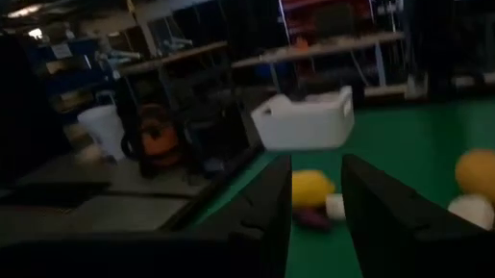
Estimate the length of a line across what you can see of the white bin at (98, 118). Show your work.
Real span ≈ 58.6 cm
Edge pixels: (94, 108), (114, 158)
Span in the image = √((114 − 94)² + (158 − 108)²) = 54 px
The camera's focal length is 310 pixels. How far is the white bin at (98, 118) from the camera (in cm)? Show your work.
Depth = focal length × real span ÷ span in the image = 310 × 58.6 ÷ 54 = 336.4 cm
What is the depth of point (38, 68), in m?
3.558
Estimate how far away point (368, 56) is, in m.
3.066
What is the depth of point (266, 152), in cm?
65.4
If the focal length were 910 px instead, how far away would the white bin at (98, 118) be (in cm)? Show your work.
Depth = focal length × real span ÷ span in the image = 910 × 58.6 ÷ 54 = 987.5 cm
